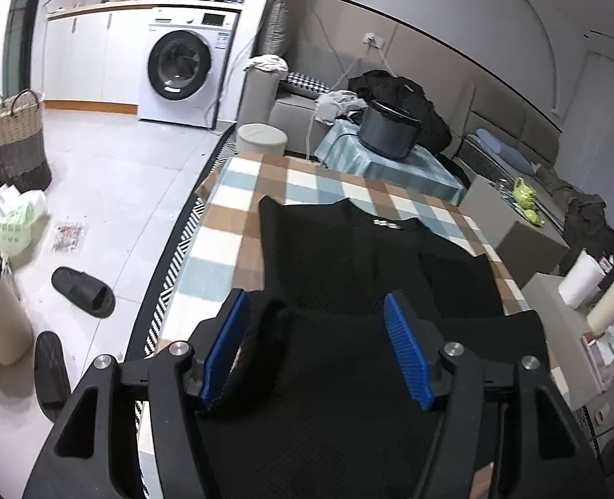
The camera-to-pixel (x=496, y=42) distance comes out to 6.6 ft.
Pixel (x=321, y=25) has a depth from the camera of 6.9 ft.
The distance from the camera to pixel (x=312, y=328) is 1.2 ft.
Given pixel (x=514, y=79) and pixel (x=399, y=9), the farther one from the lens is pixel (x=514, y=79).
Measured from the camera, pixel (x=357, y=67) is 7.8 ft away.
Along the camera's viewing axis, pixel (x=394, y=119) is 4.0 ft out.
